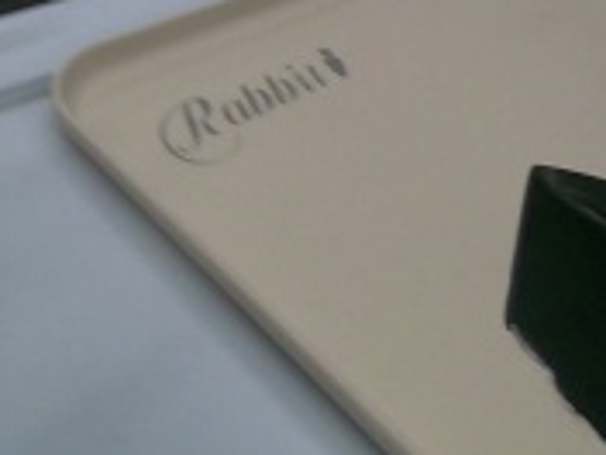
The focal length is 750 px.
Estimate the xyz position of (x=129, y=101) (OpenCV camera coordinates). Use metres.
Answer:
(-0.064, -0.046, 0.270)

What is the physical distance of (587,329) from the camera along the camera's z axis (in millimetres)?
92

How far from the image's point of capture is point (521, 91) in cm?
34.2

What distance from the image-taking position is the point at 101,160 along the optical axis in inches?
9.37

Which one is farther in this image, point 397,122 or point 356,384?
point 397,122

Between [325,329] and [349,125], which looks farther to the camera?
[349,125]

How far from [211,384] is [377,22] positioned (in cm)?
20.9

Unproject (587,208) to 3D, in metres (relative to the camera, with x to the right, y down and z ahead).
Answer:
(0.031, -0.002, 0.092)

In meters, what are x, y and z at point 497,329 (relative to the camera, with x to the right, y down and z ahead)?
(0.056, 0.030, 0.245)

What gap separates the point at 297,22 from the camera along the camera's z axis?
1.104 feet

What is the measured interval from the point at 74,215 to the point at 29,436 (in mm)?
75

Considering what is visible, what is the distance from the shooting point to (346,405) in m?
0.205

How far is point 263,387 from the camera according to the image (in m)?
0.209

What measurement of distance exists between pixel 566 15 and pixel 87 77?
0.252 meters

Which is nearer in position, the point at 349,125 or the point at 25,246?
the point at 25,246

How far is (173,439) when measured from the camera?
0.191 metres

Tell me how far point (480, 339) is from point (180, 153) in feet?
0.364

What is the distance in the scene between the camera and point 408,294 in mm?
245

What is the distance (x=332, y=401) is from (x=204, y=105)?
123mm

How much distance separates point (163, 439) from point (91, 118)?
0.400 ft

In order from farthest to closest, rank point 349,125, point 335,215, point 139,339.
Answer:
point 349,125 → point 335,215 → point 139,339

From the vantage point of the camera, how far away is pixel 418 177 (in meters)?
0.285

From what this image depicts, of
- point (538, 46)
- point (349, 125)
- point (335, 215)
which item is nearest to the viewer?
point (335, 215)
